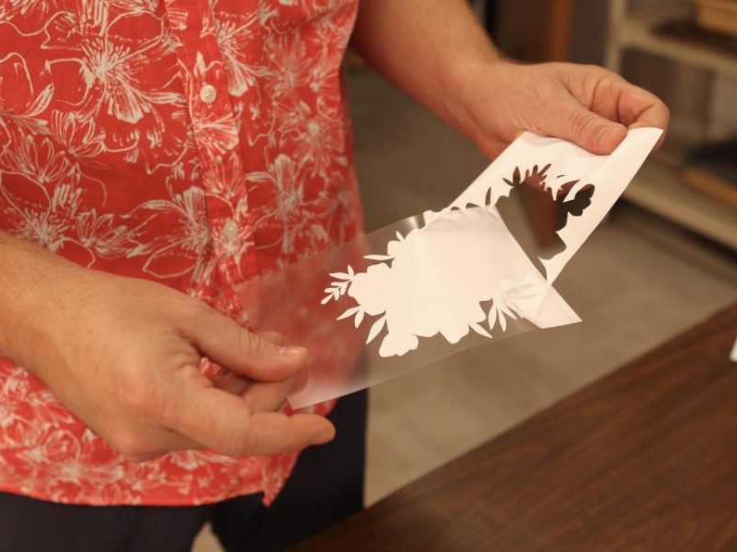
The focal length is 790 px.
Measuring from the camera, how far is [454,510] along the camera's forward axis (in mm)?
754

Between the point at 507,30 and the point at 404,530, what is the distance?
8.78 feet

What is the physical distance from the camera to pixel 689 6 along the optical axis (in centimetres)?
241

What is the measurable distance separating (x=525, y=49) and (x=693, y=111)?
602mm

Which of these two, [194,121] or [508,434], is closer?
[194,121]

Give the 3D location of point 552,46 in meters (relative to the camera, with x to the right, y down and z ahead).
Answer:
(0.54, -0.67, 2.29)

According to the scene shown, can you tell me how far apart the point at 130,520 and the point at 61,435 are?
0.43ft

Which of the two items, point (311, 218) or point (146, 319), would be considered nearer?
point (146, 319)

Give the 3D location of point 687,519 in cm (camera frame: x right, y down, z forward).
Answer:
(30, 23, 73)

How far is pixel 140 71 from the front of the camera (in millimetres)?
658

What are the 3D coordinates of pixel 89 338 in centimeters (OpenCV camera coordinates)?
(-18, 4, 52)

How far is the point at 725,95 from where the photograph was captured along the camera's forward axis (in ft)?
8.30

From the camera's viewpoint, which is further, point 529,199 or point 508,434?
point 529,199

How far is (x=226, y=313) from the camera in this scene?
0.77 metres

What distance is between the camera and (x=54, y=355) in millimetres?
537

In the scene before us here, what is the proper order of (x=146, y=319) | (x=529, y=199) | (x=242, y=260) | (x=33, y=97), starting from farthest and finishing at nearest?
(x=529, y=199), (x=242, y=260), (x=33, y=97), (x=146, y=319)

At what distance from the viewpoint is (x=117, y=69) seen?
651 millimetres

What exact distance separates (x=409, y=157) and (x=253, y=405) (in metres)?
2.71

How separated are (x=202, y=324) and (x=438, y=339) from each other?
22 cm

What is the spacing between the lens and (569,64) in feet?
2.57

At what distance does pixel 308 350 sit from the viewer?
27.6 inches

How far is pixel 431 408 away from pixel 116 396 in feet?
5.06

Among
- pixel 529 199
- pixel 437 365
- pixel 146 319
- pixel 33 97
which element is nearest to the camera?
pixel 146 319
